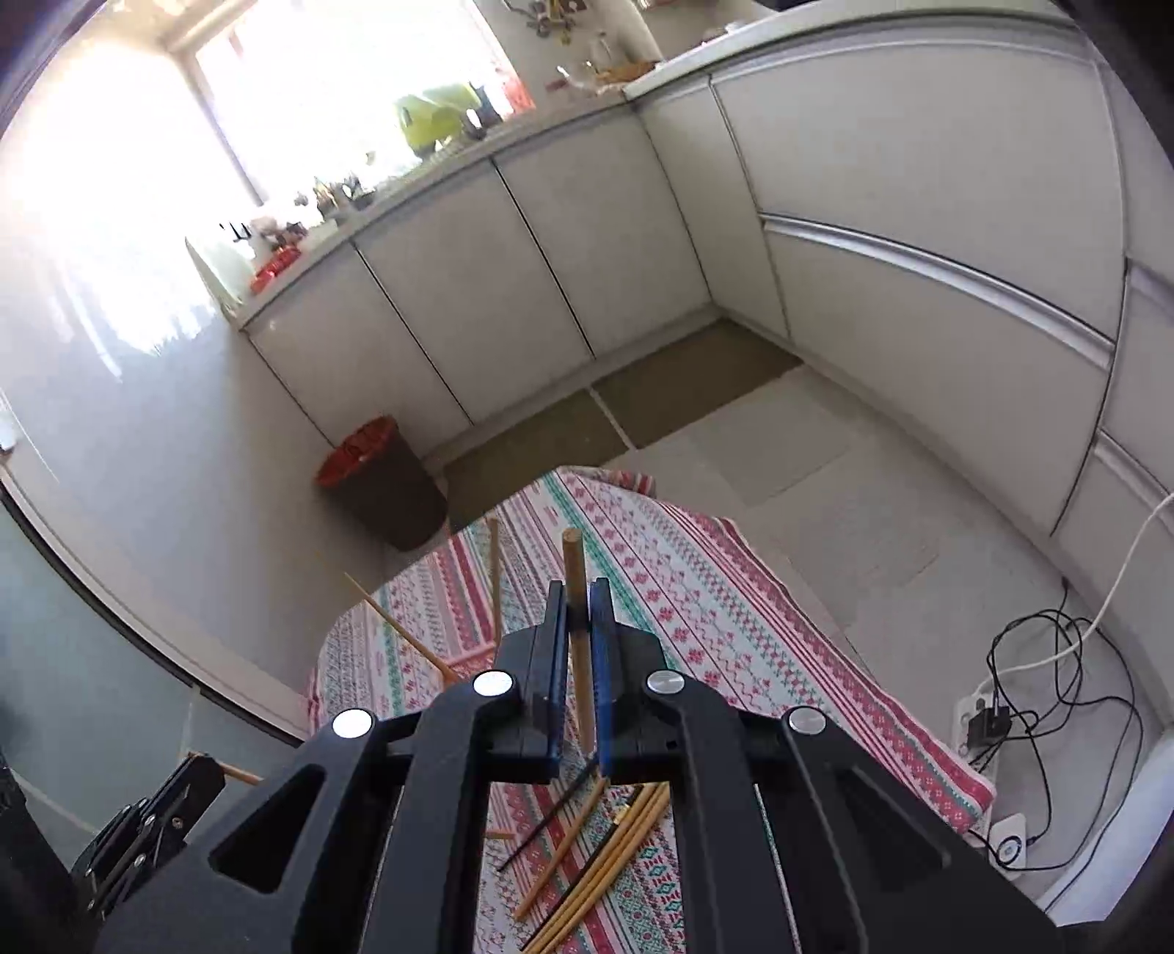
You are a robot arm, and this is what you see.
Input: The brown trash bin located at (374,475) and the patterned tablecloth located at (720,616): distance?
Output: 87.5 centimetres.
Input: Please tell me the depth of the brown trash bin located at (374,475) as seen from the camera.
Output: 100.1 centimetres.
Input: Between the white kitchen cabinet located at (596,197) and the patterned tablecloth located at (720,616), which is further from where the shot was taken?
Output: The white kitchen cabinet.
